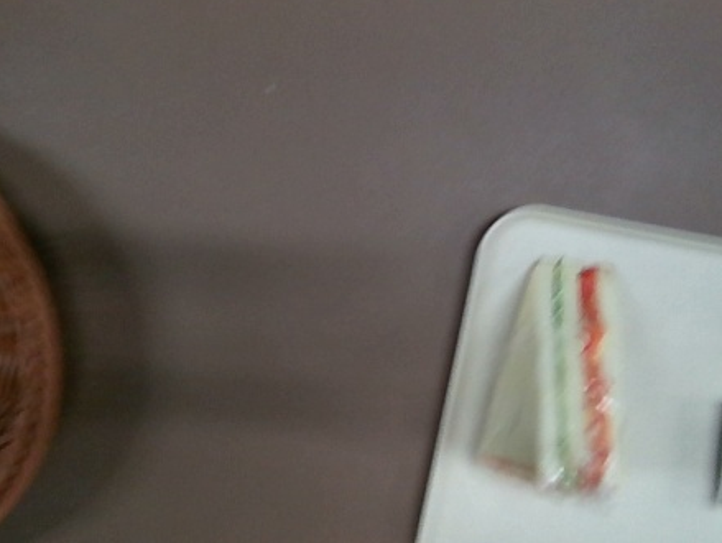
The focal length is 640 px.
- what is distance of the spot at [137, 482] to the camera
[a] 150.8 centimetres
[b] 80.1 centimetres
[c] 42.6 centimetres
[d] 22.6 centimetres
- c
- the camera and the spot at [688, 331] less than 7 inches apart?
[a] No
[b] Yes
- a
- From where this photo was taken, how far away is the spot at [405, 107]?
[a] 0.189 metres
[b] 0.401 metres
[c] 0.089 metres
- b
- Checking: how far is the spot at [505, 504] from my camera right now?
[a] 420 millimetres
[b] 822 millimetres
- a
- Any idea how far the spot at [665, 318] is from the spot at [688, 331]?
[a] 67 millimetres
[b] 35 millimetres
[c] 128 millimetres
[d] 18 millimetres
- d
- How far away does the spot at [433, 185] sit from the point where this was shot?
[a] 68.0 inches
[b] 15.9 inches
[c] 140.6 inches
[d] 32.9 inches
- b
